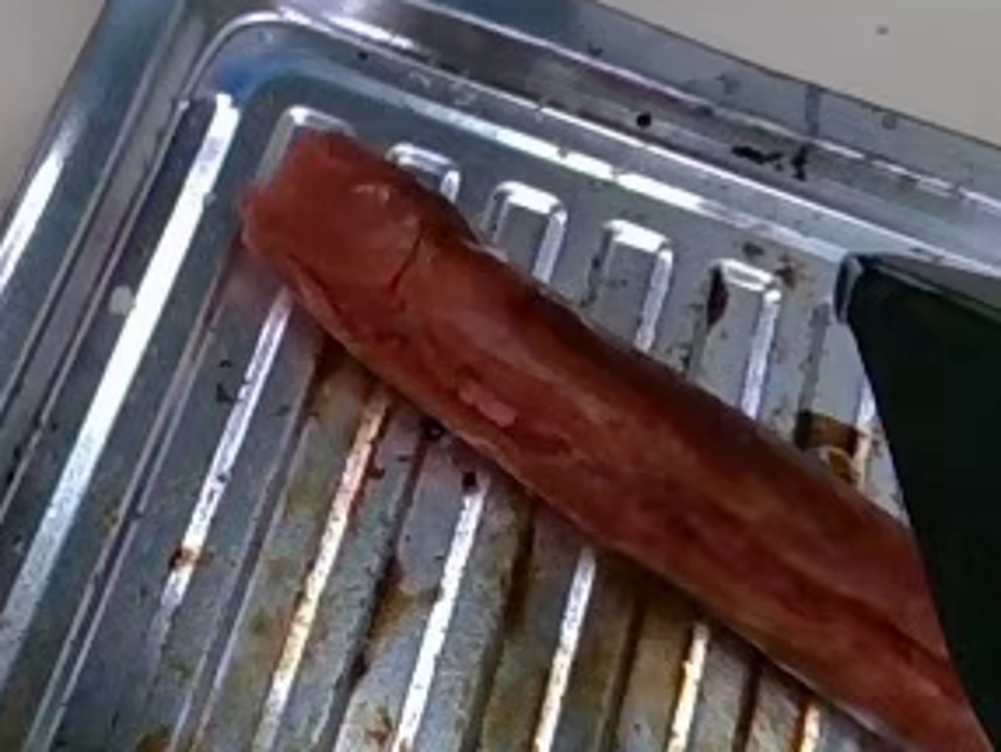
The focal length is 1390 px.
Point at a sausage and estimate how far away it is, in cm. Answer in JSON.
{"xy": [666, 473], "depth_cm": 13.7}
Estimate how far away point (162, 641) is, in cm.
13.5
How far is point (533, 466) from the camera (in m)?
0.14
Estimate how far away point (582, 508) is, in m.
0.14
